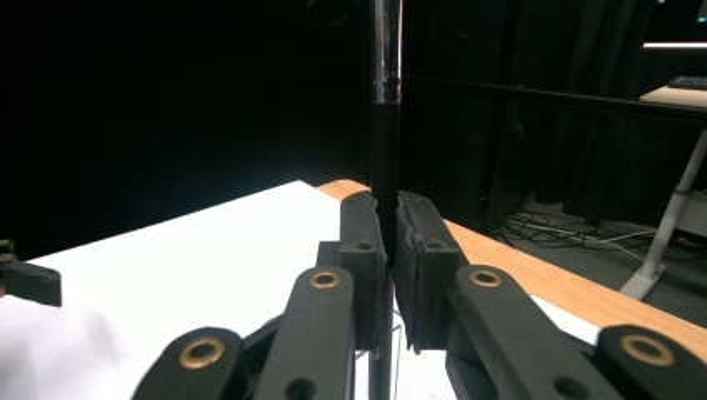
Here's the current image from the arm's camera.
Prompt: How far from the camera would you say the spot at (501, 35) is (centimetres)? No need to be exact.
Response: 130 centimetres

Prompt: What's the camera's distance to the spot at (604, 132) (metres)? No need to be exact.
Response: 1.72 metres

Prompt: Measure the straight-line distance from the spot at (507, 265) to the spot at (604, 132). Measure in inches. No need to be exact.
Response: 67 inches

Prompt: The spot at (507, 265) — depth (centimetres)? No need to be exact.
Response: 42 centimetres

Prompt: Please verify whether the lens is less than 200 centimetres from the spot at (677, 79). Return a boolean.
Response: true

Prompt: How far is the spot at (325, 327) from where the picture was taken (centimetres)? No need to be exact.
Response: 6 centimetres

